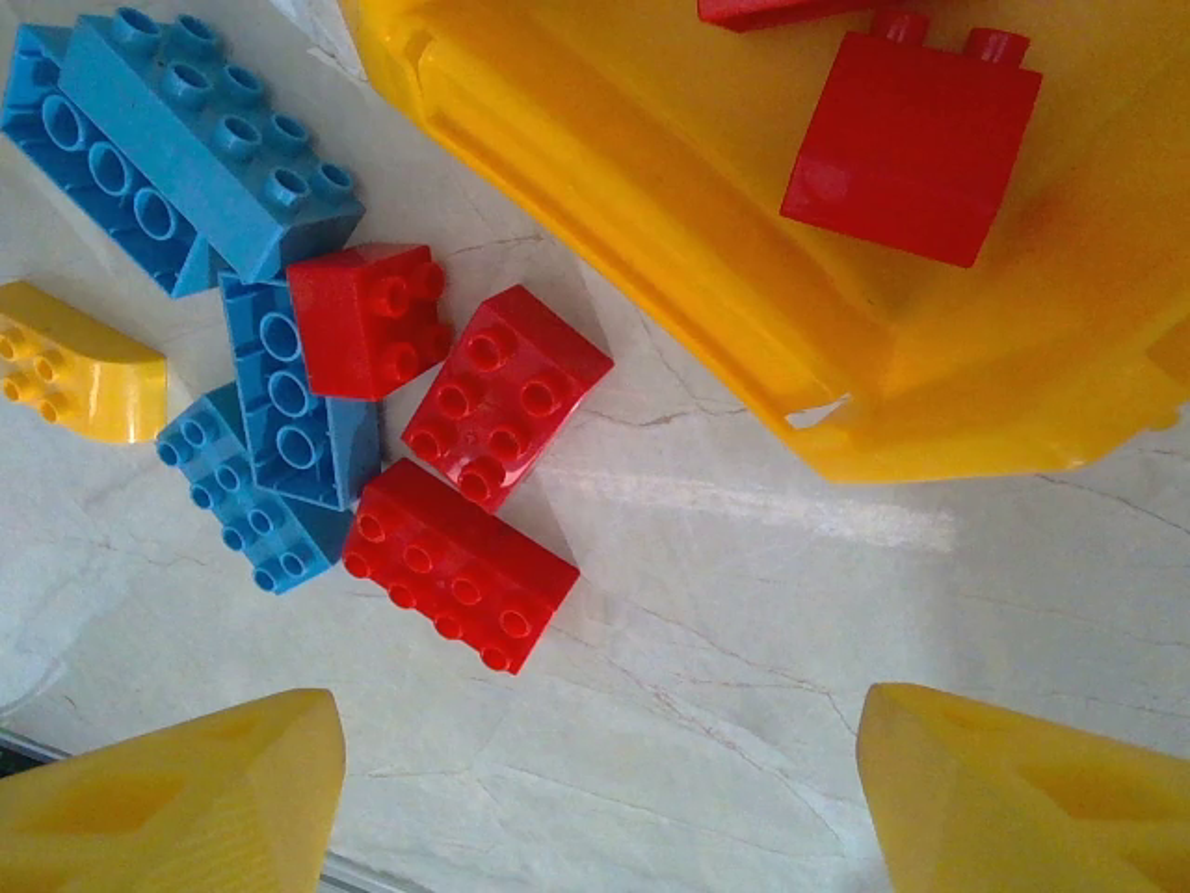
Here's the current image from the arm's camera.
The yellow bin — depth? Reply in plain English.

Close to 4.8 inches.

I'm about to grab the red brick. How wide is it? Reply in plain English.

I'd estimate 1.2 inches.

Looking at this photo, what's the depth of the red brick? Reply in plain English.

4.5 inches from the camera.

